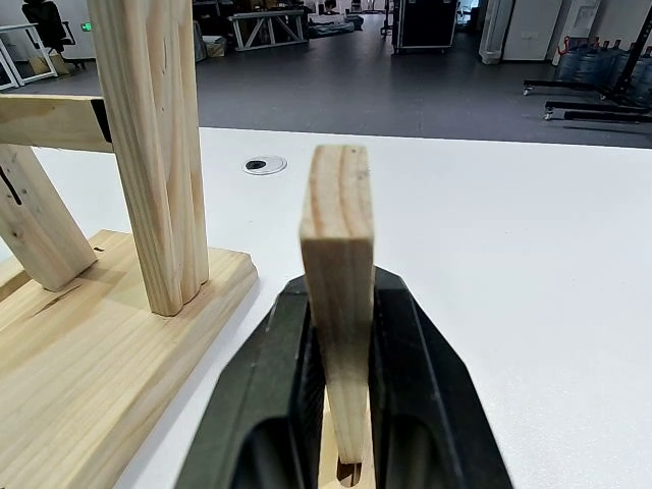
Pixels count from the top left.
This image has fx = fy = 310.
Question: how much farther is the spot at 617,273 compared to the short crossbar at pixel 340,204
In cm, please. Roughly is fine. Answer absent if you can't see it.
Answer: 19 centimeters.

